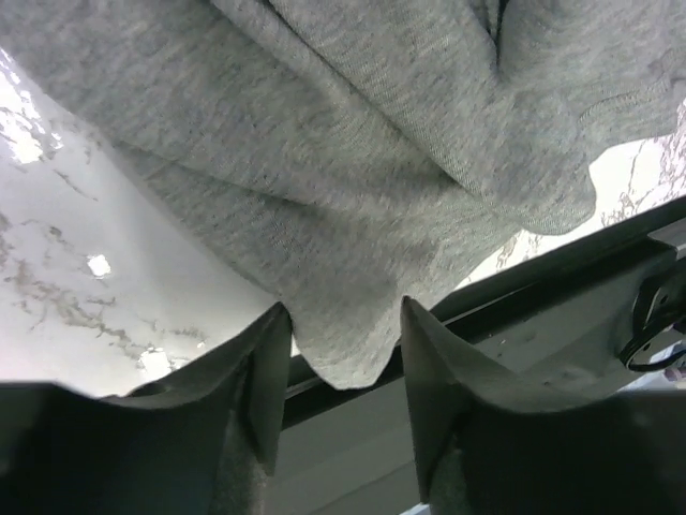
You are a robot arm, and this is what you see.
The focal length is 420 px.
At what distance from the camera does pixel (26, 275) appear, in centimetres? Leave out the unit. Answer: 11.1
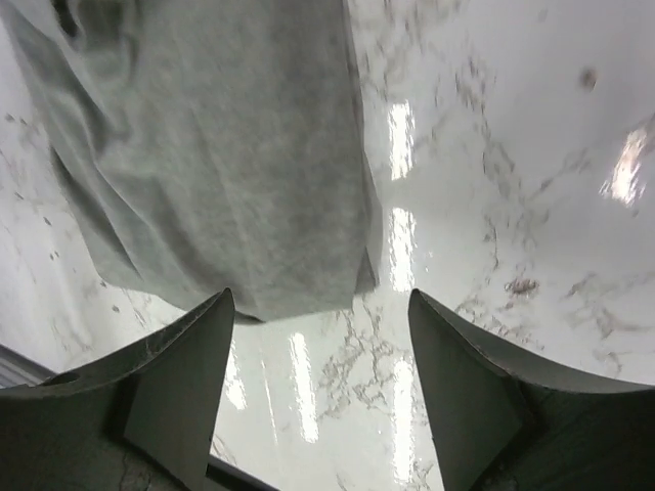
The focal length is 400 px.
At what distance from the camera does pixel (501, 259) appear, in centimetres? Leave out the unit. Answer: 17.2
